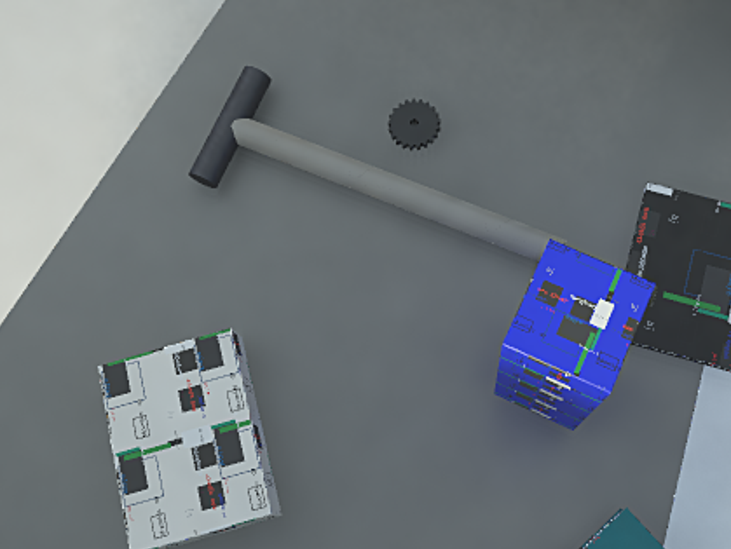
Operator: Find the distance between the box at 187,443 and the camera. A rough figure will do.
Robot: Around 76 centimeters
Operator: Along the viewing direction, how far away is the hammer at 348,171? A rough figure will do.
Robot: Around 81 centimeters
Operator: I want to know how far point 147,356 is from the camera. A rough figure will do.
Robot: Around 78 centimeters
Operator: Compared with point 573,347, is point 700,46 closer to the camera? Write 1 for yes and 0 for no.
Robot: 0
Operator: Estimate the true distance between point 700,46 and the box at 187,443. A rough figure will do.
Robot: Around 55 centimeters
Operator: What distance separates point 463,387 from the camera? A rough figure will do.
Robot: Around 78 centimeters
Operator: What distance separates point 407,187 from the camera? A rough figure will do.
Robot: Around 80 centimeters
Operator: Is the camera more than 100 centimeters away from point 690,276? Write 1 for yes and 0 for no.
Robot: 0
